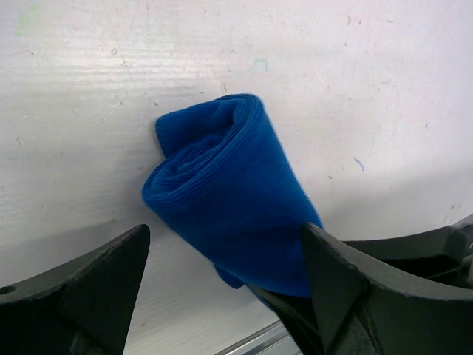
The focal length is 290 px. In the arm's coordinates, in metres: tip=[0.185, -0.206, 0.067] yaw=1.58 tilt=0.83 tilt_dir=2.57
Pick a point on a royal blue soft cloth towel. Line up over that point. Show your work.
Royal blue soft cloth towel: pixel (224, 188)
Going straight down, the gripper lands at: (225, 227)
Offset right in the picture ≈ -0.007 m
Offset up in the picture ≈ 0.023 m
Picture right, in the arm's axes = (cos(yaw), sin(yaw)) = (cos(1.58), sin(1.58)) = (-0.009, 1.000)
Picture up, in the arm's axes = (-sin(yaw), cos(yaw)) = (-1.000, -0.009)
Move = offset right · picture right + offset up · picture up = -0.007 · (-0.009, 1.000) + 0.023 · (-1.000, -0.009) = (-0.023, -0.007) m
Goal = tip + move = (0.185, -0.206) + (-0.023, -0.007) = (0.162, -0.213) m
Distance to move = √((-0.023)² + (-0.007)²) = 0.024 m
Already lined up (within 0.02 m)? 0.024 ≥ 0.02, so no
